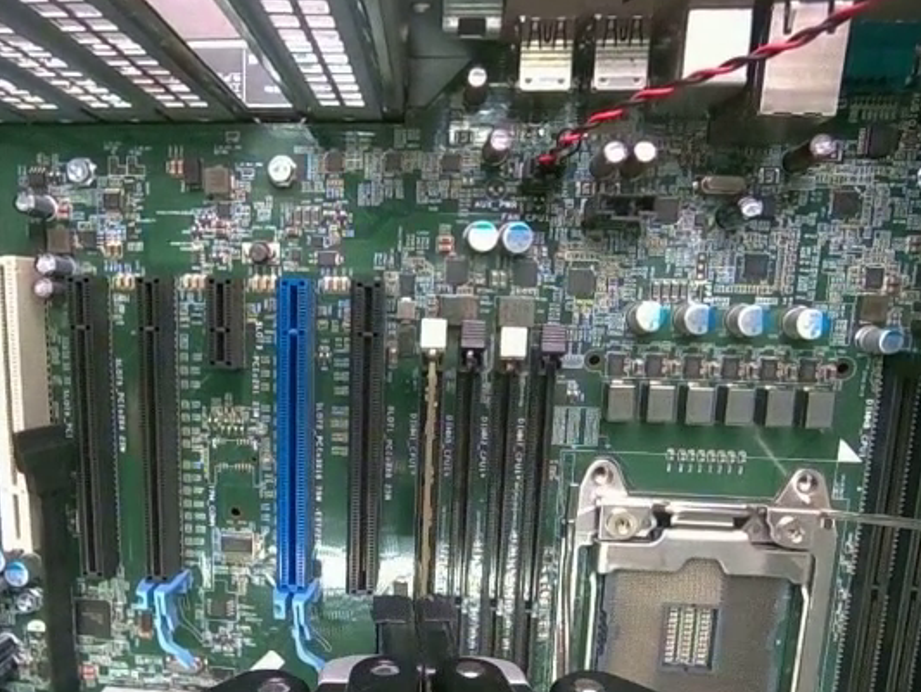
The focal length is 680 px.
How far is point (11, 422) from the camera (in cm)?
19.1
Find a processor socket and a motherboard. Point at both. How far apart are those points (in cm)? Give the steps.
Processor socket: pixel (709, 592), depth ≈ 19.1 cm
Motherboard: pixel (351, 367), depth ≈ 18.6 cm
Offset across the image ≈ 11.9 cm
Depth offset = 19.1 - 18.6 = 0.5 cm
Straight-line distance = √(offset across the image² + depth offset²) = √(11.9² + 0.5²) = 11.9 cm
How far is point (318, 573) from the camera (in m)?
0.204
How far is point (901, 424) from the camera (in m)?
0.178
